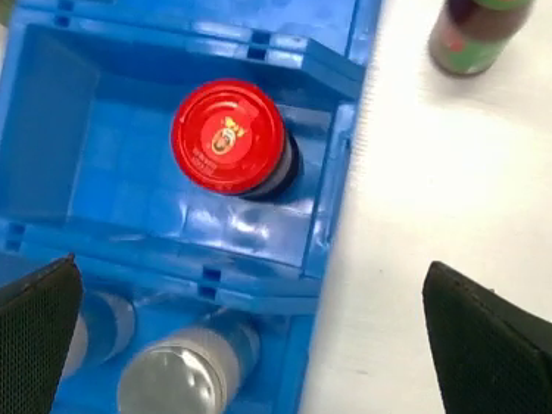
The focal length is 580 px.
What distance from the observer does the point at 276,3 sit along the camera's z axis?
1.559 ft

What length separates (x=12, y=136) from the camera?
39.5cm

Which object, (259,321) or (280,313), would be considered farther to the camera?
(259,321)

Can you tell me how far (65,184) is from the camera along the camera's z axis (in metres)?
0.477

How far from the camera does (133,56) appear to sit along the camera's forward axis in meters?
0.418

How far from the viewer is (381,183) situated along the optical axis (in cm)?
45.9

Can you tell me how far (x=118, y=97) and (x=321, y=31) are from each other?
0.587ft

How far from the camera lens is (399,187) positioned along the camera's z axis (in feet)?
1.498

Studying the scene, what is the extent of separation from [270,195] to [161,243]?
9.0cm

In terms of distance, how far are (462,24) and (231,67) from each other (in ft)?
0.496

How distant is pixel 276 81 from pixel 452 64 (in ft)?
0.442

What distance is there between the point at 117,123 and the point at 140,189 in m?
0.061

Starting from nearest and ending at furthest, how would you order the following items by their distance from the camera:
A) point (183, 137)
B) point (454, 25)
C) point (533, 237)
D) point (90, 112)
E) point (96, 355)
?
point (183, 137), point (454, 25), point (96, 355), point (533, 237), point (90, 112)

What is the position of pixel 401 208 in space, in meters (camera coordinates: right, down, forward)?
(0.099, 0.001, 0.456)

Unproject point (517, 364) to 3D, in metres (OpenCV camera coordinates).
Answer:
(0.039, 0.025, 0.092)

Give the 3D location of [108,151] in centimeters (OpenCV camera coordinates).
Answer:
(-14.2, -4.7, 48.7)

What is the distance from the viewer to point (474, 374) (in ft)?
0.362

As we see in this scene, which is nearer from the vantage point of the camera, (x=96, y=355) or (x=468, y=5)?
(x=468, y=5)

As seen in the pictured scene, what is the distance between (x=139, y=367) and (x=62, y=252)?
0.103 m

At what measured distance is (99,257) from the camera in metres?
0.370

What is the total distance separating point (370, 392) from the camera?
1.481ft

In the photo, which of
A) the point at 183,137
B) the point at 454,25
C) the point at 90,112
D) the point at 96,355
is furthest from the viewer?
the point at 90,112

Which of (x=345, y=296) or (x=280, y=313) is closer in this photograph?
(x=280, y=313)
